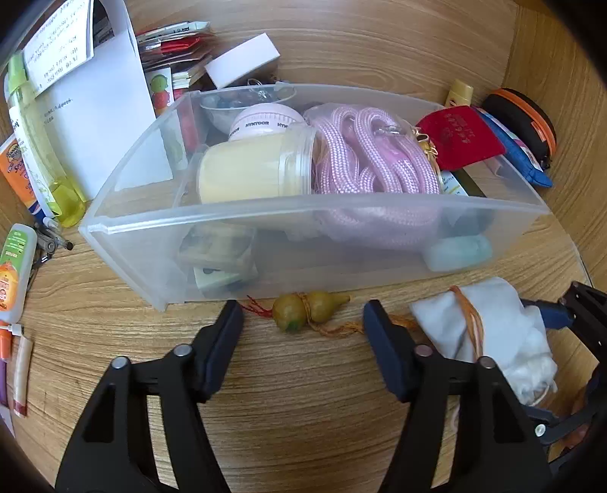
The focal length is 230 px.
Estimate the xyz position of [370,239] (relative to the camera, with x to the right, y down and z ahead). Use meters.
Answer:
(0.027, -0.003, 0.093)

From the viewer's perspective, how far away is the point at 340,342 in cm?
11.7

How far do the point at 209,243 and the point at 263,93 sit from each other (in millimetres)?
156

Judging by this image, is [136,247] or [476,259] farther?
[476,259]

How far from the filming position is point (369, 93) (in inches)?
6.82

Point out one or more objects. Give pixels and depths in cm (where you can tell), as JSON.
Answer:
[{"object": "tabletop", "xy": [304, 417], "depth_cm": 9.2}, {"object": "clear bin", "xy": [144, 250]}, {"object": "untouched gourd charm", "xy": [307, 309], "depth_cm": 11.4}]

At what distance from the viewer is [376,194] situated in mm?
75

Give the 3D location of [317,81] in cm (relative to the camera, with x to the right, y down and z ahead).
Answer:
(1.7, -22.3, 26.0)

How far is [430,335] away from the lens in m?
0.095

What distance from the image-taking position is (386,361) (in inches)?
3.09

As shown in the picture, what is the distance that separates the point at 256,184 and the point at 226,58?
172mm

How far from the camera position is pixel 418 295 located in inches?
5.32

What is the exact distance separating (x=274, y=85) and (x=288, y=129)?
0.290 ft

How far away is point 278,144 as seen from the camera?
0.109 meters

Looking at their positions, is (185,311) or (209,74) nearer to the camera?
(185,311)

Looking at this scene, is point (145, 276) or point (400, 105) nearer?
point (145, 276)

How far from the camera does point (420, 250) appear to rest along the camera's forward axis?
107mm

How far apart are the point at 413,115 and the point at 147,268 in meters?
0.253
